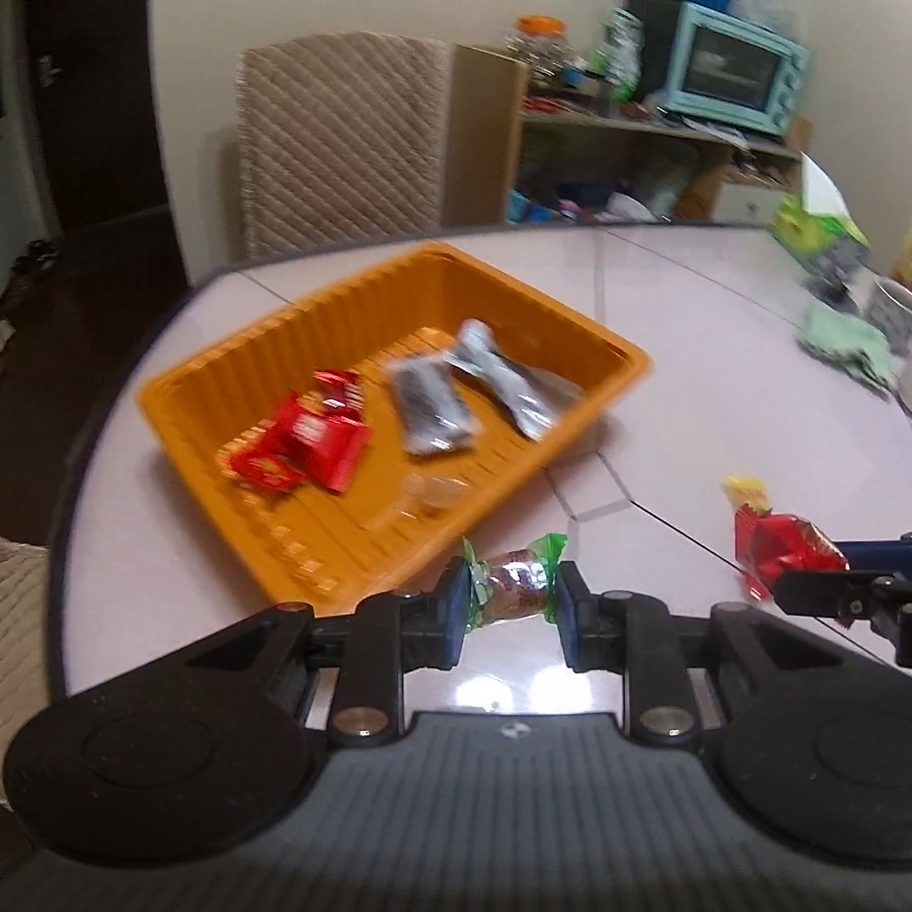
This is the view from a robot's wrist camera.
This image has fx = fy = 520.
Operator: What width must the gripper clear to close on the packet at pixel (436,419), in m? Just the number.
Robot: 0.041
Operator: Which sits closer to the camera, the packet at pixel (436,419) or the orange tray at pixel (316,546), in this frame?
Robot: orange tray
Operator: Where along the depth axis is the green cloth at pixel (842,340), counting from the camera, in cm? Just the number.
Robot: 49.4
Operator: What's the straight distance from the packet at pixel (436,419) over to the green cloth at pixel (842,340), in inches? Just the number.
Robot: 17.9
